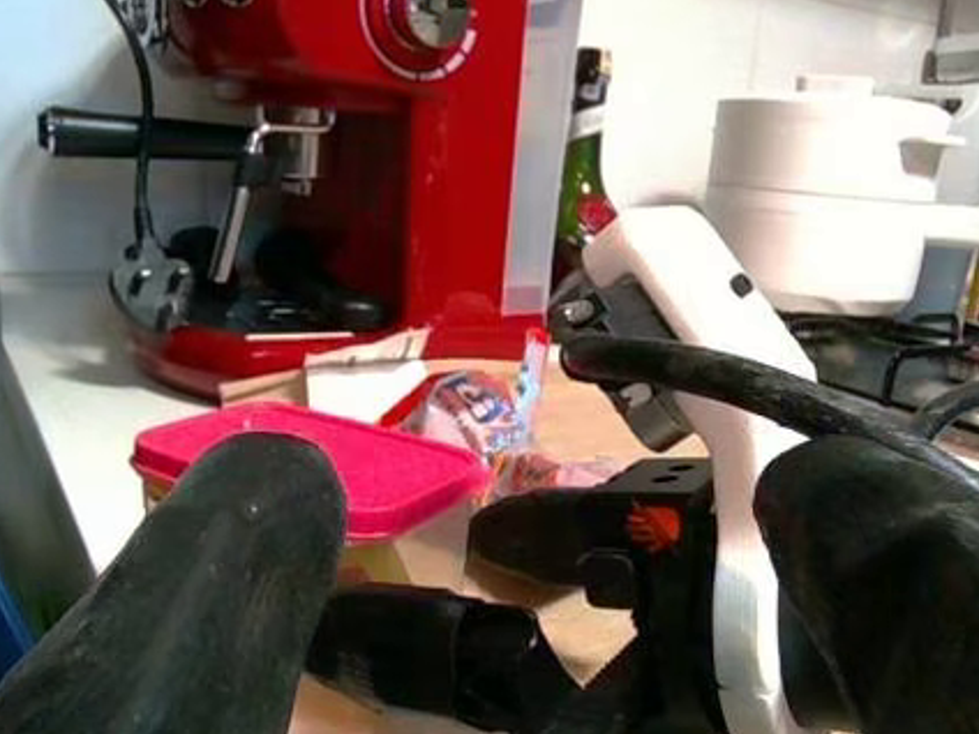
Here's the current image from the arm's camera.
### How long is the white pot at column 841, row 144 physically?
(A) 177 mm
(B) 387 mm
A

### Not the length, the width: how wide is the white pot at column 841, row 144?
(A) 12 mm
(B) 77 mm
(C) 41 mm
(D) 22 mm
B

### Which one is deeper in the image, the white pot at column 841, row 144 or the pink-lidded container?
(A) the white pot
(B) the pink-lidded container
A

